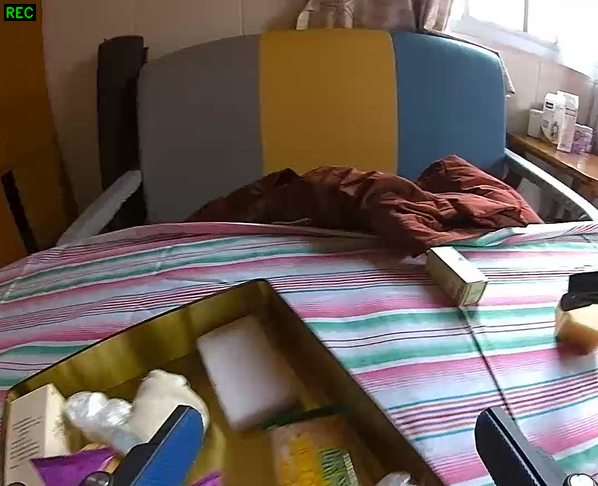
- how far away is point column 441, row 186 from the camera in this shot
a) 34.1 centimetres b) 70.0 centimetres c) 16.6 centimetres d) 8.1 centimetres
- b) 70.0 centimetres
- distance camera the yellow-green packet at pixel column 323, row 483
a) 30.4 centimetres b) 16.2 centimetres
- b) 16.2 centimetres
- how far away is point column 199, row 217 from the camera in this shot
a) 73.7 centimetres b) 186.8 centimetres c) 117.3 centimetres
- a) 73.7 centimetres
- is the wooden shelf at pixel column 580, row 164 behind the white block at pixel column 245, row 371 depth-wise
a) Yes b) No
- a) Yes
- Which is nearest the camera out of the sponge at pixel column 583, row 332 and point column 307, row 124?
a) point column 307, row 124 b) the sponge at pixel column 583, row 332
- b) the sponge at pixel column 583, row 332
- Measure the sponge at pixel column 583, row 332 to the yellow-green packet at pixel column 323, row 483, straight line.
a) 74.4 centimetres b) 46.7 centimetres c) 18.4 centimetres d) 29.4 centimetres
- d) 29.4 centimetres
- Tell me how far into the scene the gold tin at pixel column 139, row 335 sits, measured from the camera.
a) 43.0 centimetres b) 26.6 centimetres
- b) 26.6 centimetres
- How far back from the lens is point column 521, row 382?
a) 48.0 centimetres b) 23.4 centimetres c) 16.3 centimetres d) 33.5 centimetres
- b) 23.4 centimetres
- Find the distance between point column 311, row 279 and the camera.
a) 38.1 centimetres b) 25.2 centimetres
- a) 38.1 centimetres
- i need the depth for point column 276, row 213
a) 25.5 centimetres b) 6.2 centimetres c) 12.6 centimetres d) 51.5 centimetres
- d) 51.5 centimetres
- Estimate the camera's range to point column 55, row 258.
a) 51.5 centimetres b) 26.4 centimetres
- a) 51.5 centimetres
